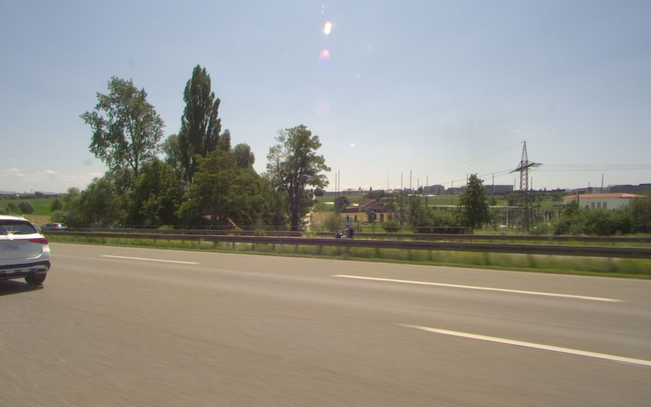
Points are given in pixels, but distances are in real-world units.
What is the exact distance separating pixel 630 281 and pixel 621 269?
42.5 inches

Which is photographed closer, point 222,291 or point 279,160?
point 222,291

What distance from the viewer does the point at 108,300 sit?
6.96 metres

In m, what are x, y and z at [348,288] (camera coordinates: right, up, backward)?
(0.52, -1.88, -8.52)

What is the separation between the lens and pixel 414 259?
13786 mm

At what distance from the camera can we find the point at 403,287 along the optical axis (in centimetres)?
865

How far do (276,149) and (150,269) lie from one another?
161ft

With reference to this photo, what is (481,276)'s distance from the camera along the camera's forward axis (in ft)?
35.1

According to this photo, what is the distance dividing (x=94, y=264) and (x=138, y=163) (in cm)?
5973

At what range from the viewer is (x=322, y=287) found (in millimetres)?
8586

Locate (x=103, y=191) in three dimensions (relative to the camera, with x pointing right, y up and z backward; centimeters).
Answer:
(-4074, 206, -6697)

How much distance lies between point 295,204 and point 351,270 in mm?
44460

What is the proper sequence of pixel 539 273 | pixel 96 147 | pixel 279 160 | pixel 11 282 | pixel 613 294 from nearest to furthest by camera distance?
pixel 11 282
pixel 613 294
pixel 539 273
pixel 279 160
pixel 96 147

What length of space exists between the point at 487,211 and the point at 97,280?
264 feet

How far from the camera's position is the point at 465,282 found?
953 cm

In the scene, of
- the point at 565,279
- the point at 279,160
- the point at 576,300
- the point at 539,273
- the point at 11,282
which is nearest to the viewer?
the point at 11,282

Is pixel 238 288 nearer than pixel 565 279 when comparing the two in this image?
Yes

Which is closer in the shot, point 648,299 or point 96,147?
point 648,299

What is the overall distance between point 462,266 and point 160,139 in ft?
246

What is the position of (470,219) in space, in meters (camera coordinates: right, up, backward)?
(30.58, -3.26, -78.94)

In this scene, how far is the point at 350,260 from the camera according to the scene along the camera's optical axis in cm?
1447

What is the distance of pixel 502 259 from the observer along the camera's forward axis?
12940 millimetres

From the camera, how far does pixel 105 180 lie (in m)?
70.5
